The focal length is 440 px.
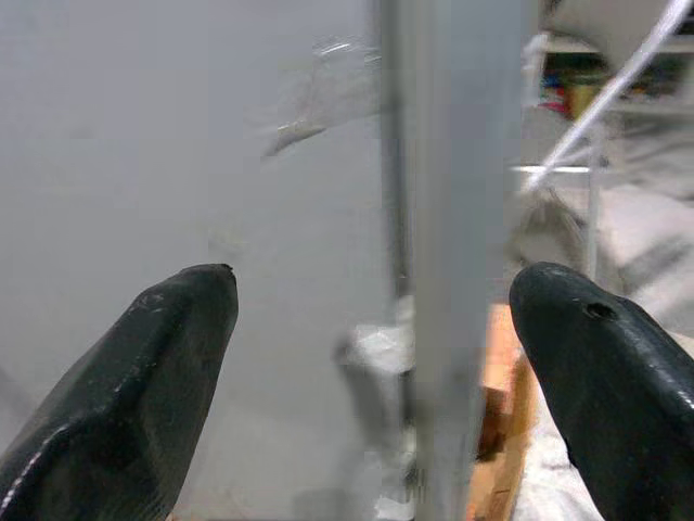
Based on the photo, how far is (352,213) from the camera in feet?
0.545

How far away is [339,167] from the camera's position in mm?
157

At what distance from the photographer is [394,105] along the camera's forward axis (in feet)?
0.446

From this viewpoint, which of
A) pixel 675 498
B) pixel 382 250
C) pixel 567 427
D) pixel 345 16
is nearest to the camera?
pixel 675 498

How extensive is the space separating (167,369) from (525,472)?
35.10 inches

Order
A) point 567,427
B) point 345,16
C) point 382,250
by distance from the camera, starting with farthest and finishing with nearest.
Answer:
point 382,250 > point 345,16 > point 567,427

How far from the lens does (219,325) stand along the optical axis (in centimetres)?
9.2

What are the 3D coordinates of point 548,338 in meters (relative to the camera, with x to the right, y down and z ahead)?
(0.039, 0.016, 0.086)

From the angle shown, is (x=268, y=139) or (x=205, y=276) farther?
(x=268, y=139)

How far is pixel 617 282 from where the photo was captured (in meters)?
1.033

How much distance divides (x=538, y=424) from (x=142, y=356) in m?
0.932

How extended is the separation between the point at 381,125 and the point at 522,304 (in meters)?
0.079

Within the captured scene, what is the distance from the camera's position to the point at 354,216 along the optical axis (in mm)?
167

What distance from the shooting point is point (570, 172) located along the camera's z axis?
2.768ft

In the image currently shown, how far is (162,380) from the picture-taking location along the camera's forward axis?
6.5 centimetres

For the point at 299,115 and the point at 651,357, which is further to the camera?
the point at 299,115

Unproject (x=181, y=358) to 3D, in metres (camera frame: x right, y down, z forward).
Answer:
(-0.027, 0.016, 0.071)

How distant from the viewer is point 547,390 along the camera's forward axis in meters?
0.091

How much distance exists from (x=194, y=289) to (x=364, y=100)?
87 mm

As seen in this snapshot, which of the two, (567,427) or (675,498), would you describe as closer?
(675,498)

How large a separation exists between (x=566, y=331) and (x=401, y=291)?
9.6 centimetres

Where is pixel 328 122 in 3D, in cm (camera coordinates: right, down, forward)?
(-0.7, -4.6, 14.9)
